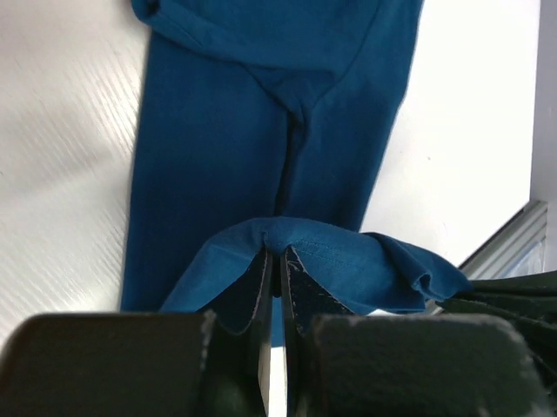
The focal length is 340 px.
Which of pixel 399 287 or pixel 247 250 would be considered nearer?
pixel 247 250

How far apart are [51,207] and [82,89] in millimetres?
68

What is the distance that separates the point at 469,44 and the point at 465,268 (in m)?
0.29

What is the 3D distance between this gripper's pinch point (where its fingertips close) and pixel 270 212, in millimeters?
109

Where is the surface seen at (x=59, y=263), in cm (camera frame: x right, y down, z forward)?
(-12.8, 2.8, 20.2)

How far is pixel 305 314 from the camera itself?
0.247 feet

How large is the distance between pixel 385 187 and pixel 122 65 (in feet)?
0.80

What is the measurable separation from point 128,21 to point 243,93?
0.244 feet

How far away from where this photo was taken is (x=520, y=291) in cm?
20.6

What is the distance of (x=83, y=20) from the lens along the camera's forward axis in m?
0.17

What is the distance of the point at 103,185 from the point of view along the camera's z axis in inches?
7.90

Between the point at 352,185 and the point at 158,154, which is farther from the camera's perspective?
the point at 352,185

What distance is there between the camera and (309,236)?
0.16 meters

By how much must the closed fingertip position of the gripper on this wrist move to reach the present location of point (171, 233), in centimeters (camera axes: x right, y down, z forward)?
(-6.6, -0.7, 7.3)

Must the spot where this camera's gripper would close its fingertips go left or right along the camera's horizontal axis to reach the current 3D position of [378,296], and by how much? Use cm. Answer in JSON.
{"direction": "right", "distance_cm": 6.6}

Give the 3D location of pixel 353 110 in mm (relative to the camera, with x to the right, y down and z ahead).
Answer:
(62, -84, 265)

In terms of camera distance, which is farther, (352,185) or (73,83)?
(352,185)

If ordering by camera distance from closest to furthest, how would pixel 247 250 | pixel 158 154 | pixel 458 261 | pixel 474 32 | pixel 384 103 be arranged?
pixel 247 250 → pixel 158 154 → pixel 384 103 → pixel 474 32 → pixel 458 261

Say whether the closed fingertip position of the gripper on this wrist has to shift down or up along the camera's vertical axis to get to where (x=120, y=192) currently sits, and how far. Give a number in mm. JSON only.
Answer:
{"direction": "up", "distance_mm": 32}

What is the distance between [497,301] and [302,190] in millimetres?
150

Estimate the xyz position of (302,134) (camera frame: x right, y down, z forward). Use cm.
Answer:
(2.0, -6.0, 24.7)

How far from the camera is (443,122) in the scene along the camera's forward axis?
1.119 ft

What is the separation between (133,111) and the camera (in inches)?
7.74

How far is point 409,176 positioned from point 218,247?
24.1 cm

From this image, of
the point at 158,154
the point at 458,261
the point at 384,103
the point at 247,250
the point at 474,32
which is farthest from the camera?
the point at 458,261

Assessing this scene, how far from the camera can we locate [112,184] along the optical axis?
0.20 metres

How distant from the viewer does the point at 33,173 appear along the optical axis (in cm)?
18.2
